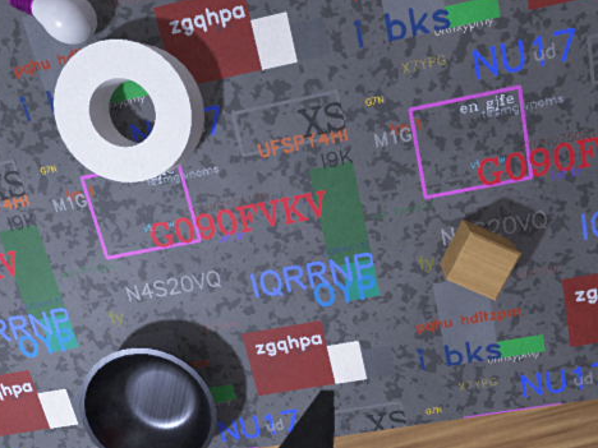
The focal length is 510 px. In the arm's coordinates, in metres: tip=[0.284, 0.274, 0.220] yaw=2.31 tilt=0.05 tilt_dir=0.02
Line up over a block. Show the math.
Block: at (479, 259)
Where the gripper would land: (423, 251)
Gap right in the picture: about 0.024 m
Gap up in the picture: about 0.004 m
Picture right, in the arm's axes = (cos(yaw), sin(yaw)) = (cos(2.31), sin(2.31)) = (-0.674, 0.739)
Picture up, in the arm's axes = (-sin(yaw), cos(yaw)) = (-0.739, -0.674)
Move = gap right * picture right + gap up * picture up = 0.024 * (-0.674, 0.739) + 0.004 * (-0.739, -0.674) = (-0.019, 0.015) m
New position = tip + move = (0.284, 0.274) + (-0.019, 0.015) = (0.265, 0.289) m
Length of the move = sqrt((-0.019)^2 + 0.015^2) = 0.024 m
Already lined up (within 0.02 m)? 0.024 >= 0.02, so no
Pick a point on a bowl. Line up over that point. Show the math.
Bowl: at (147, 410)
Where the gripper would land: (423, 251)
Gap right in the picture: about -0.155 m
Gap up in the picture: about -0.093 m
Picture right, in the arm's axes = (cos(yaw), sin(yaw)) = (cos(2.31), sin(2.31)) = (-0.674, 0.739)
Picture up, in the arm's axes = (-sin(yaw), cos(yaw)) = (-0.739, -0.674)
Move = gap right * picture right + gap up * picture up = -0.155 * (-0.674, 0.739) + (-0.093) * (-0.739, -0.674) = (0.173, -0.052) m
New position = tip + move = (0.284, 0.274) + (0.173, -0.052) = (0.457, 0.222) m
Length of the move = sqrt(0.173^2 + (-0.052)^2) = 0.181 m
Already lined up (within 0.02 m)? 0.181 >= 0.02, so no
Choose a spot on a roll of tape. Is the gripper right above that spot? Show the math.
Roll of tape: at (92, 114)
Where the gripper would land: (423, 251)
Gap right in the picture: about -0.158 m
Gap up in the picture: about 0.073 m
Picture right, in the arm's axes = (cos(yaw), sin(yaw)) = (cos(2.31), sin(2.31)) = (-0.674, 0.739)
Picture up, in the arm's axes = (-sin(yaw), cos(yaw)) = (-0.739, -0.674)
Move = gap right * picture right + gap up * picture up = -0.158 * (-0.674, 0.739) + 0.073 * (-0.739, -0.674) = (0.053, -0.166) m
New position = tip + move = (0.284, 0.274) + (0.053, -0.166) = (0.337, 0.108) m
Length of the move = sqrt(0.053^2 + (-0.166)^2) = 0.174 m
Lined up (within 0.02 m)? 0.174 >= 0.02, so no
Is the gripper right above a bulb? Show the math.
Bulb: at (56, 12)
Where the gripper would land: (423, 251)
Gap right in the picture: about -0.164 m
Gap up in the picture: about 0.118 m
Picture right, in the arm's axes = (cos(yaw), sin(yaw)) = (cos(2.31), sin(2.31)) = (-0.674, 0.739)
Picture up, in the arm's axes = (-sin(yaw), cos(yaw)) = (-0.739, -0.674)
Move = gap right * picture right + gap up * picture up = -0.164 * (-0.674, 0.739) + 0.118 * (-0.739, -0.674) = (0.023, -0.201) m
New position = tip + move = (0.284, 0.274) + (0.023, -0.201) = (0.307, 0.073) m
Length of the move = sqrt(0.023^2 + (-0.201)^2) = 0.202 m
Lined up (within 0.02 m)? 0.202 >= 0.02, so no
